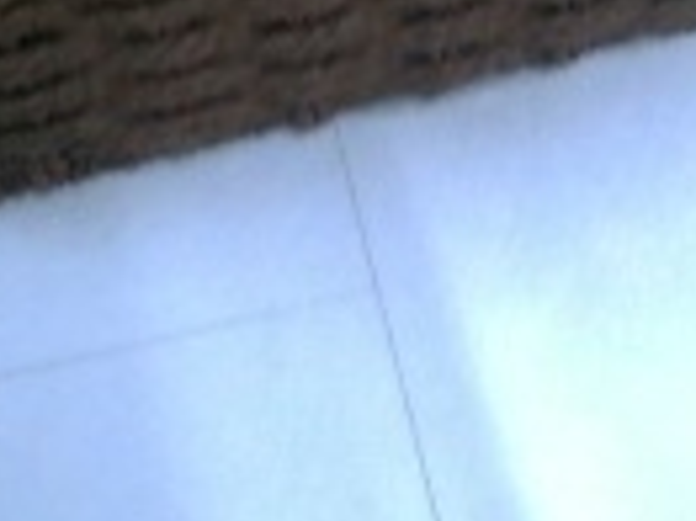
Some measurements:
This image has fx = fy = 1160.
The surface at (523, 364) sits 8.7 inches from the camera.
In camera coordinates, the surface at (337, 71) has a depth of 8.8 inches.
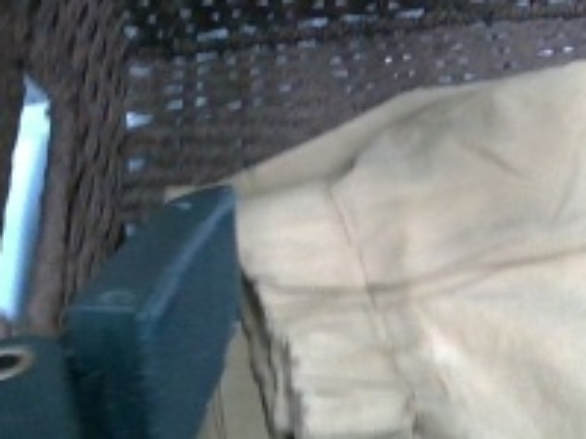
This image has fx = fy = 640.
The surface at (466, 390) sits 8.0 inches from the camera.
In camera coordinates, the surface at (487, 36) has a depth of 12.1 inches.
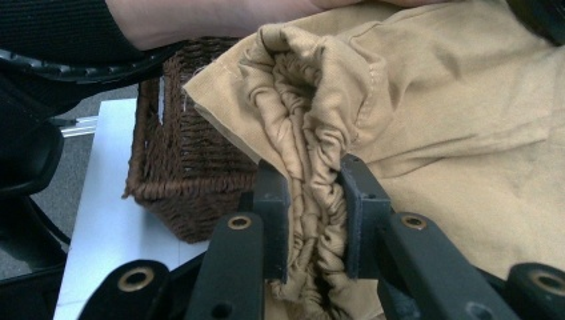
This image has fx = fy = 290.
The surface at (172, 62) sits 14.4 inches from the camera.
In camera coordinates, the surface at (49, 203) has a depth of 40.9 inches.
